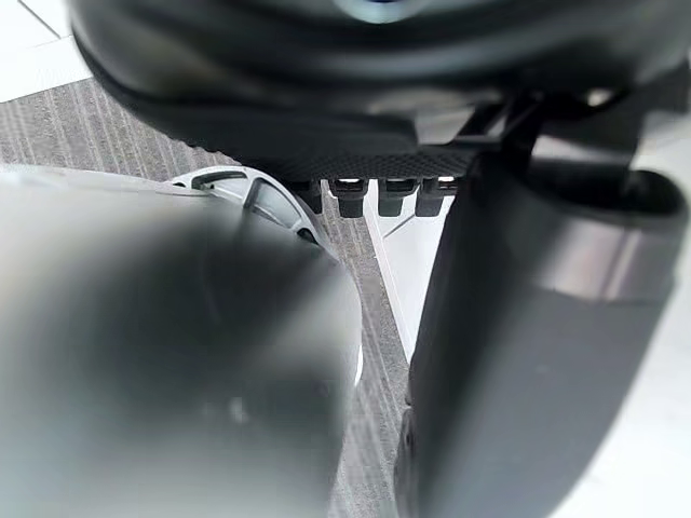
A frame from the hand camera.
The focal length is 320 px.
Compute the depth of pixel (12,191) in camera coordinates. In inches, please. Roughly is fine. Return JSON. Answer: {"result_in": 4}
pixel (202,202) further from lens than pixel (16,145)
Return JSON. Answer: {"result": false}
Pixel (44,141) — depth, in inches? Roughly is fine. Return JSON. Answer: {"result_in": 21}
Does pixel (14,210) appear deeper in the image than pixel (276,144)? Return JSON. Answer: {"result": true}
